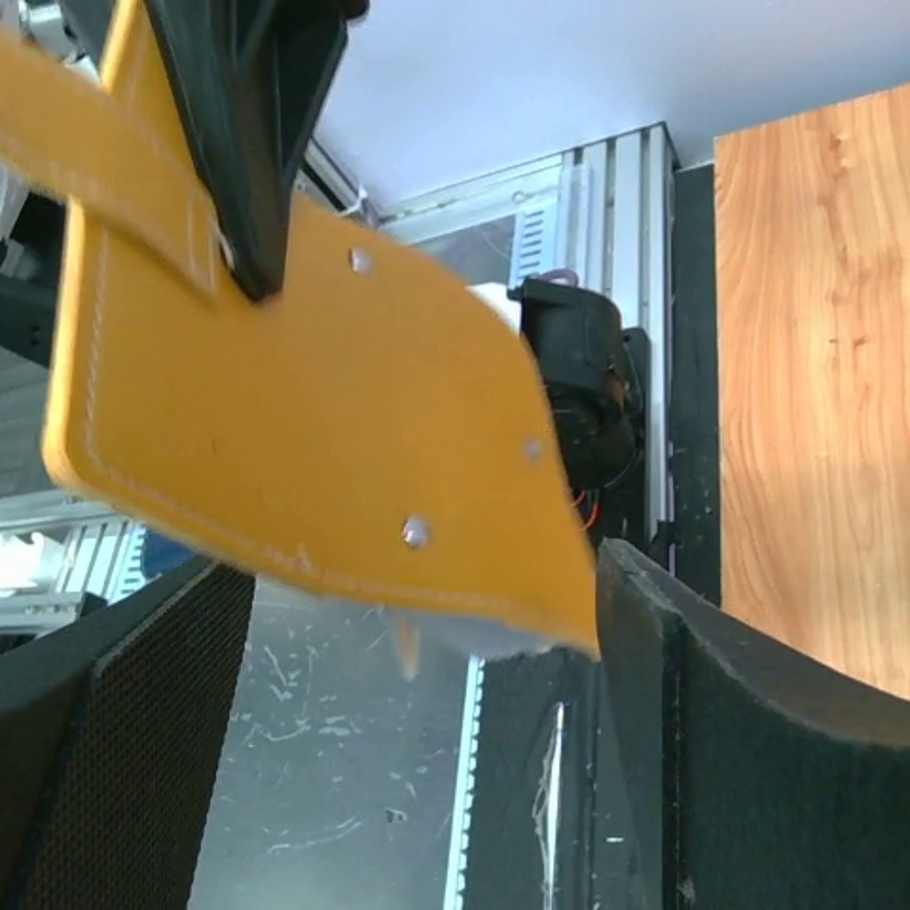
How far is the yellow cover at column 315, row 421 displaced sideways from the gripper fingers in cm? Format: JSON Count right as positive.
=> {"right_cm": -2.0}
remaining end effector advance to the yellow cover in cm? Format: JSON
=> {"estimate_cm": 1.8}
